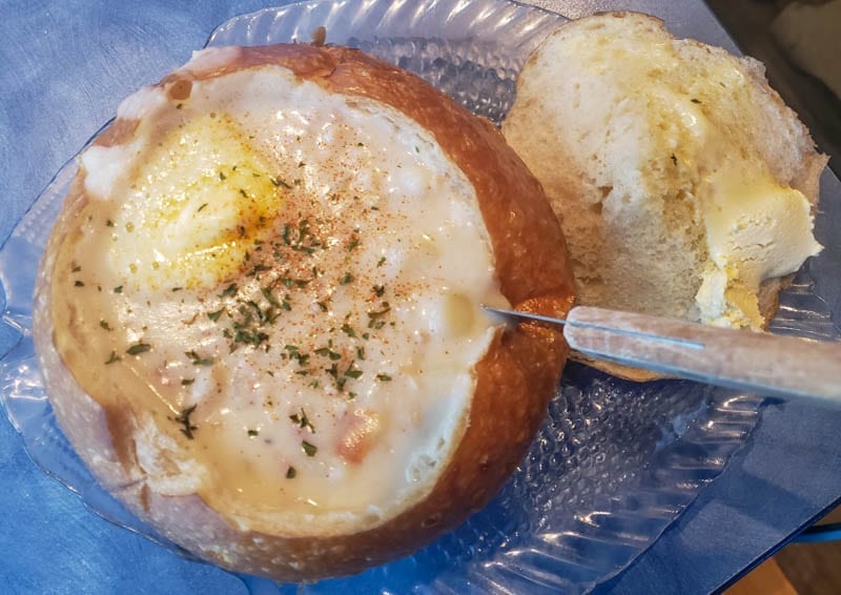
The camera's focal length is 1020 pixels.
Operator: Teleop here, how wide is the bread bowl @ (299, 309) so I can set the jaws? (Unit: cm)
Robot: The bread bowl @ (299, 309): about 15.0 centimeters.
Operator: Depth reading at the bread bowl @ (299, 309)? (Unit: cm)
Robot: Maybe 28.8 centimeters.
